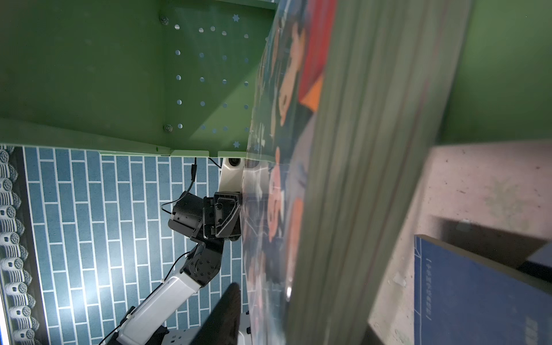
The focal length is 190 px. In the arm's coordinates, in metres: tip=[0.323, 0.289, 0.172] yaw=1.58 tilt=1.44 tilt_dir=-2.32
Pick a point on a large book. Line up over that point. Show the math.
Large book: pixel (480, 302)
Going straight down, the gripper lands at: (489, 280)
Gap right in the image ≈ -0.010 m
Gap up in the image ≈ -0.014 m
Image right, in the arm's axes = (cos(yaw), sin(yaw)) = (cos(1.58), sin(1.58)) = (-0.009, 1.000)
Image up, in the arm's axes = (-sin(yaw), cos(yaw)) = (-1.000, -0.009)
Move = gap right × image right + gap up × image up = -0.010 × (-0.009, 1.000) + (-0.014) × (-1.000, -0.009) = (0.014, -0.010) m
Target = tip + move = (0.323, 0.289) + (0.014, -0.010) = (0.337, 0.279) m
Length of the move = √(0.014² + (-0.010)²) = 0.017 m
Lined up before moving (within 0.02 m)? 0.017 < 0.02, so yes
